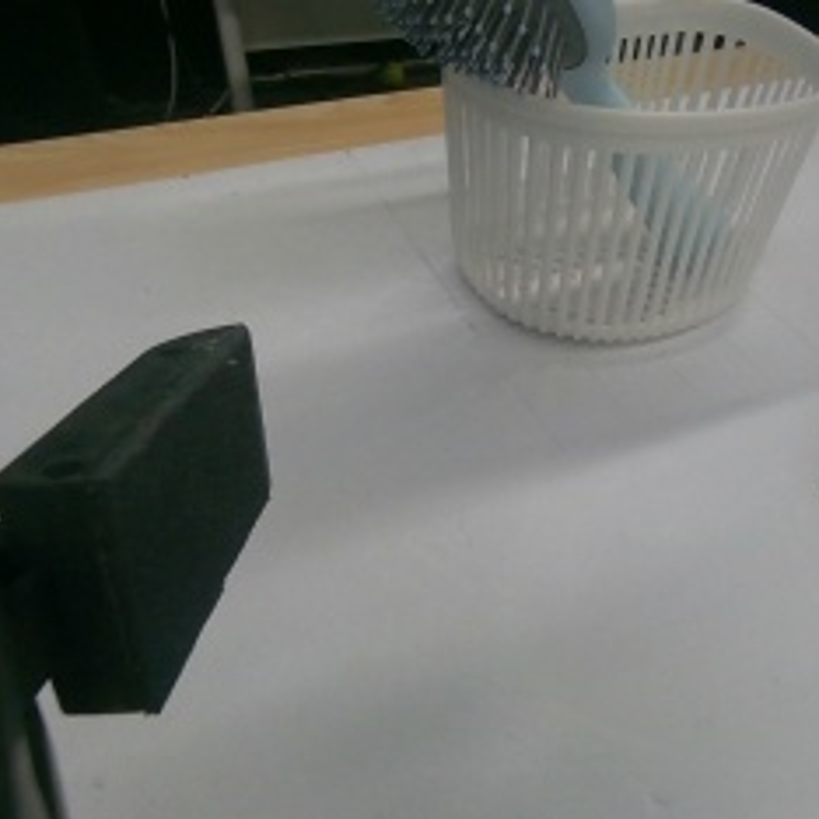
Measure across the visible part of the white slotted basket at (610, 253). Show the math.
Physical size ~ 12.3 cm
Opposite edges: (449, 181), (799, 162)
Apparent size = sqrt((799 - 449)**2 + (181 - 162)**2) = 351 px
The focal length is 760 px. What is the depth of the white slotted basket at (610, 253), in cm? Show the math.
Depth = focal length * physical size / apparent size = 760 * 12.3 / 351 = 26.6 cm
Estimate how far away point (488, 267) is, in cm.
28.6
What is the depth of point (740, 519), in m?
0.240
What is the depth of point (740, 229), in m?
0.270
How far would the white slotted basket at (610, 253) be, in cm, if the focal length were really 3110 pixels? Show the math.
Depth = focal length * physical size / apparent size = 3110 * 12.3 / 351 = 109.0 cm
